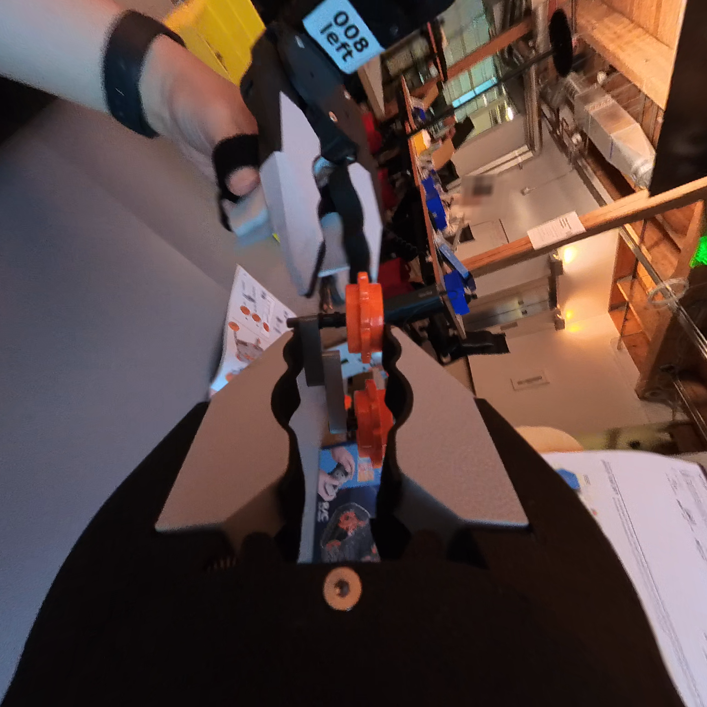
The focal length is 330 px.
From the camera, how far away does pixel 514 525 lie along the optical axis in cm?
6.2

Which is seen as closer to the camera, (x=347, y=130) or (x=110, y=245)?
(x=347, y=130)

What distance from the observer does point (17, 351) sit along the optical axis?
21.5 cm

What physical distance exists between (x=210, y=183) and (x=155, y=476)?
465mm

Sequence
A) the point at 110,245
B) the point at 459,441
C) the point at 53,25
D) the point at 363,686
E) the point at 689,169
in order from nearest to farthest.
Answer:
1. the point at 363,686
2. the point at 459,441
3. the point at 53,25
4. the point at 110,245
5. the point at 689,169

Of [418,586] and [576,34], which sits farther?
[576,34]

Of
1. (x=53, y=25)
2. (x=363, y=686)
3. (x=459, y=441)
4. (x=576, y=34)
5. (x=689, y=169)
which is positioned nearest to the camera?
(x=363, y=686)

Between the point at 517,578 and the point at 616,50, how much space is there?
6.493 m

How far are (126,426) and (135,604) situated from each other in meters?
0.259

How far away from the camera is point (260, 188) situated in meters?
0.177

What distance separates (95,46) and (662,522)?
70.0 centimetres

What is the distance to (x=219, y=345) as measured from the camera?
37.1 centimetres

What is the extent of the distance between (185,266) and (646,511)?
63.4 cm

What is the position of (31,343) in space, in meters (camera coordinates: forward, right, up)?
(0.222, -0.222, 0.006)

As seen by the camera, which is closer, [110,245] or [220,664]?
[220,664]

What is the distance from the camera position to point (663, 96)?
355.8 centimetres

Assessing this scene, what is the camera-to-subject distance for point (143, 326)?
29.8 centimetres

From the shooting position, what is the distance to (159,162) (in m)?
0.367

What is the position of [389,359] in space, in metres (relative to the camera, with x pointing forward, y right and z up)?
(0.125, 0.014, -0.002)

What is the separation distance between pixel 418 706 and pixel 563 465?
0.516 m

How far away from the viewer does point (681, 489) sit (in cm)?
45.4

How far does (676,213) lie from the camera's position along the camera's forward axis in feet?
13.169

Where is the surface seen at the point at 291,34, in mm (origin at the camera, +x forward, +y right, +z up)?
(182, -34, 173)
